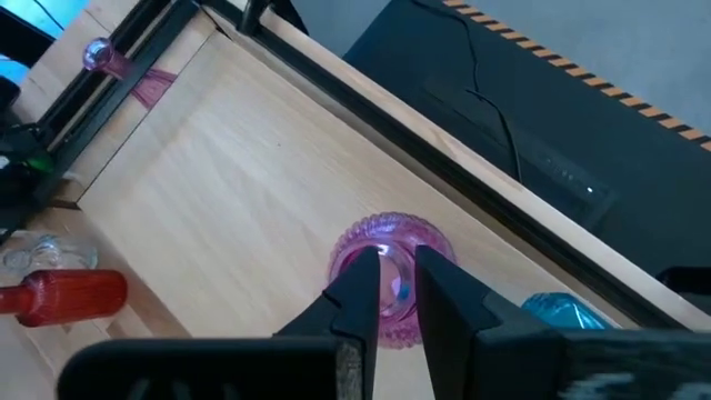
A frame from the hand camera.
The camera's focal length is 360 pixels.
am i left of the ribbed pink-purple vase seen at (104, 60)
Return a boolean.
False
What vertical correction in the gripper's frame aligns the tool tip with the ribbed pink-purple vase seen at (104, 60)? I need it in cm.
6.1 centimetres up
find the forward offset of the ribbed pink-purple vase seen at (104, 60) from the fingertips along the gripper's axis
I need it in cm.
27.4 centimetres
